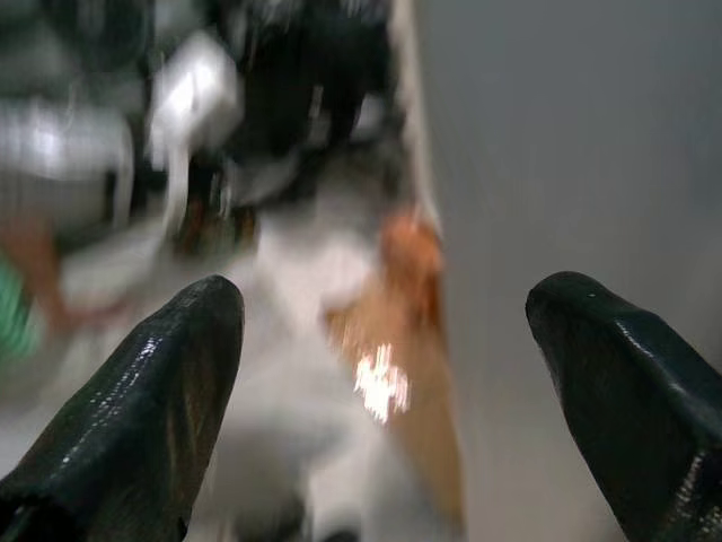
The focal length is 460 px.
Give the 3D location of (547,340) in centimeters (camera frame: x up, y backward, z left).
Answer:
(-1.5, -9.5, -4.0)

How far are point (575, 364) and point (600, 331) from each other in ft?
0.037

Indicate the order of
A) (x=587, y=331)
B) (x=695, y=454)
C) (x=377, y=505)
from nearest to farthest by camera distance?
(x=695, y=454) < (x=587, y=331) < (x=377, y=505)

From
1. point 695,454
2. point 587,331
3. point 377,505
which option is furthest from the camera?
point 377,505

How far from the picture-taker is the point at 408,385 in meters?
0.911

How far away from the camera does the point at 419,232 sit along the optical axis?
0.959 meters

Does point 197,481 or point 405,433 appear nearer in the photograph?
point 197,481

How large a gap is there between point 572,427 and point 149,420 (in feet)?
0.239

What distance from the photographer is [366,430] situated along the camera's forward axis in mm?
876

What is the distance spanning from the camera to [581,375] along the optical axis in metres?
0.082

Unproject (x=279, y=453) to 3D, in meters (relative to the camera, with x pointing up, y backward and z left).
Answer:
(-0.355, -0.878, 0.156)

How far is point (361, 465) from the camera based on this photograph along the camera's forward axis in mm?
845

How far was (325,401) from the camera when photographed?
92.5 centimetres

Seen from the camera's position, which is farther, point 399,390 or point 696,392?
point 399,390

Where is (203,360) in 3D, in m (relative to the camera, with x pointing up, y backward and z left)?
(-0.016, -0.077, 0.027)

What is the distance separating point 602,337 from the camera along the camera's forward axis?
0.075 metres

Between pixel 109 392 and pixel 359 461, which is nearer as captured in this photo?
pixel 109 392

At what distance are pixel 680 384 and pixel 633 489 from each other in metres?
0.019

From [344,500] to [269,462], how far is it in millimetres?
163

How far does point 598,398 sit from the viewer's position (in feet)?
0.251

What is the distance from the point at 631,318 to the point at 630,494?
1.06 inches

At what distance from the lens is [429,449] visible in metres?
0.841

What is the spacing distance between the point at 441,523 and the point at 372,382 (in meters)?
0.279
